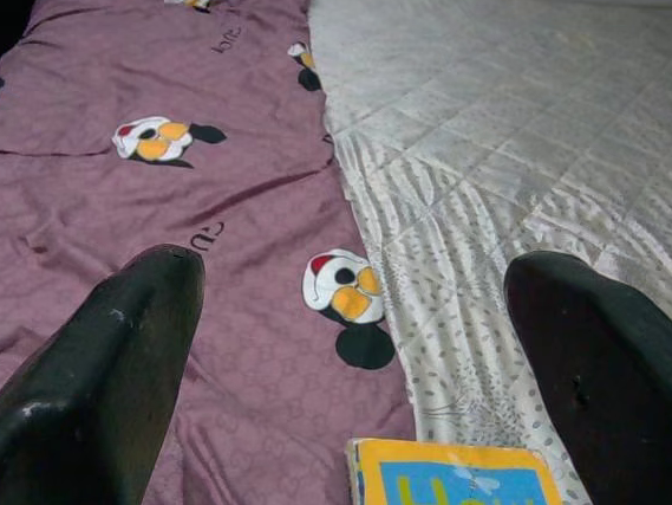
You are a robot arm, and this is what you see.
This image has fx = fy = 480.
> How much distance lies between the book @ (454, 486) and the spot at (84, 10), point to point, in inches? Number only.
35.4
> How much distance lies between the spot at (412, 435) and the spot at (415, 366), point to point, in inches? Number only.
2.8
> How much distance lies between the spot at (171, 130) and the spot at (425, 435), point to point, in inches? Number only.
18.6
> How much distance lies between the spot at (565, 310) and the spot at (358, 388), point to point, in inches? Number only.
12.8
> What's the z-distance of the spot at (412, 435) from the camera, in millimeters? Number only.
379
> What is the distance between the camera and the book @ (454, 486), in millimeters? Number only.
343
